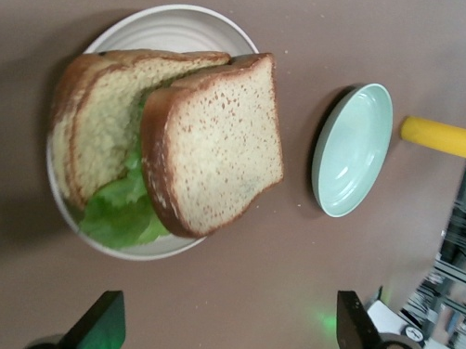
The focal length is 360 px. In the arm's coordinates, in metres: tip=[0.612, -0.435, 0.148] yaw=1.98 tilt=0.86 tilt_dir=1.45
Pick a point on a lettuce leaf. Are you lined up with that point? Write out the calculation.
Lettuce leaf: pixel (120, 218)
Spot straight below the gripper: (113, 200)
Gap right in the picture: about 0.003 m
Gap up in the picture: about -0.016 m
Picture right, in the arm's axes = (cos(yaw), sin(yaw)) = (cos(1.98), sin(1.98)) = (-0.398, 0.917)
Picture up, in the arm's axes = (-sin(yaw), cos(yaw)) = (-0.917, -0.398)
Move = gap right * picture right + gap up * picture up = 0.003 * (-0.398, 0.917) + (-0.016) * (-0.917, -0.398) = (0.013, 0.009) m
Target = tip + move = (0.612, -0.435) + (0.013, 0.009) = (0.625, -0.426) m
Distance to move = sqrt(0.013^2 + 0.009^2) = 0.016 m
Lined up (within 0.02 m)? 0.016 < 0.02, so yes
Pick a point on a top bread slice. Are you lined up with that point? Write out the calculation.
Top bread slice: pixel (209, 129)
Spot straight below the gripper: (113, 200)
Gap right in the picture: about 0.064 m
Gap up in the picture: about 0.039 m
Picture right, in the arm's axes = (cos(yaw), sin(yaw)) = (cos(1.98), sin(1.98)) = (-0.398, 0.917)
Picture up, in the arm's axes = (-sin(yaw), cos(yaw)) = (-0.917, -0.398)
Move = gap right * picture right + gap up * picture up = 0.064 * (-0.398, 0.917) + 0.039 * (-0.917, -0.398) = (-0.061, 0.043) m
Target = tip + move = (0.612, -0.435) + (-0.061, 0.043) = (0.551, -0.392) m
Distance to move = sqrt((-0.061)^2 + 0.043^2) = 0.075 m
Lined up (within 0.02 m)? 0.075 >= 0.02, so no
